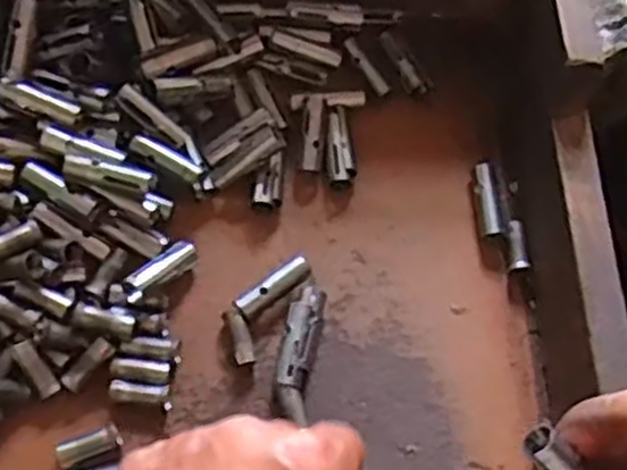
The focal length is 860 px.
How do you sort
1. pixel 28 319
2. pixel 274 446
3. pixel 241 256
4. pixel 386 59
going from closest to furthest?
pixel 274 446 < pixel 28 319 < pixel 241 256 < pixel 386 59

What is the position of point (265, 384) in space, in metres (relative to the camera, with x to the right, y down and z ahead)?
(-0.021, 0.064, 0.369)

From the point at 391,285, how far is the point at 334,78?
0.111 metres

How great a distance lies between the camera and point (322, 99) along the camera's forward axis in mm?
412

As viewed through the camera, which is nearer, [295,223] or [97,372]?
[97,372]

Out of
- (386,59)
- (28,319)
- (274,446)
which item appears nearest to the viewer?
(274,446)

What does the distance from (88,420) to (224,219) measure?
4.27 inches

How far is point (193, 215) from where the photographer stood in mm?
404

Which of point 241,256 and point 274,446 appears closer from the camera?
point 274,446

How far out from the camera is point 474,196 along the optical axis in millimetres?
410

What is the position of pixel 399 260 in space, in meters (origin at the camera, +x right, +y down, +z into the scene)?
(0.040, 0.012, 0.399)

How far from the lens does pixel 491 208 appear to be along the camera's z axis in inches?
15.84

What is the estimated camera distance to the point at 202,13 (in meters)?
0.410

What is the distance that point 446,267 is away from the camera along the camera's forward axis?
398 millimetres

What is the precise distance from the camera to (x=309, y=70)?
1.408ft

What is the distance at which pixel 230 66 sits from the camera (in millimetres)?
425

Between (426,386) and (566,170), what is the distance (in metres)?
0.110

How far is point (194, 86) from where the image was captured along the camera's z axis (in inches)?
15.87

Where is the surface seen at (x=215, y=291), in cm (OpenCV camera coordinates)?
(-4.4, 2.5, 38.7)

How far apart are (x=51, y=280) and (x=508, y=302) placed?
0.203 meters

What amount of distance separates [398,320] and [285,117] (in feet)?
0.368

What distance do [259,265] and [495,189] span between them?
0.117 metres

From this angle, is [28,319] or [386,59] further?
[386,59]
